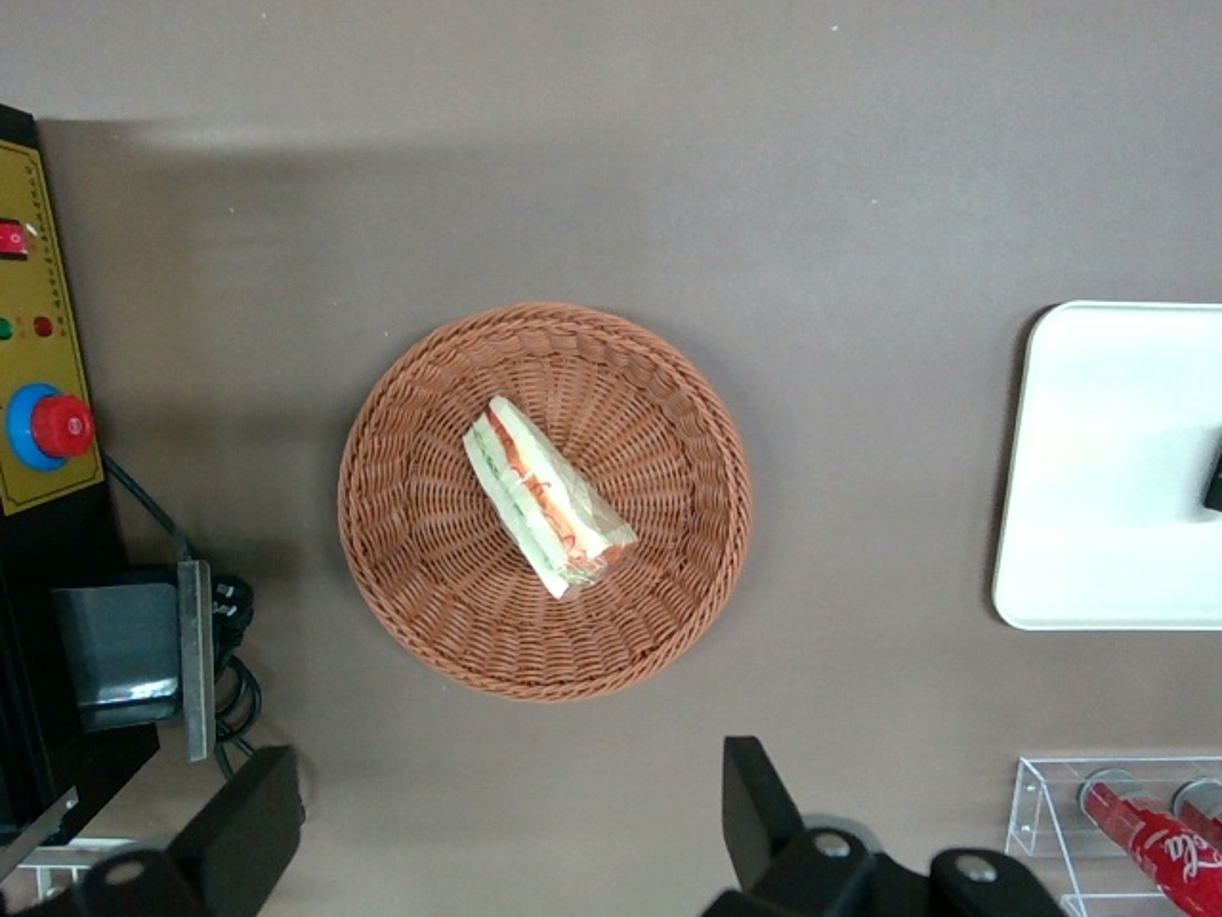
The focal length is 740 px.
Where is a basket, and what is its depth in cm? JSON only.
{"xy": [401, 572], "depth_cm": 55.4}
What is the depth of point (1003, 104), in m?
0.522
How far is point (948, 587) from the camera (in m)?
0.605
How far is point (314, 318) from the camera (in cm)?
54.3
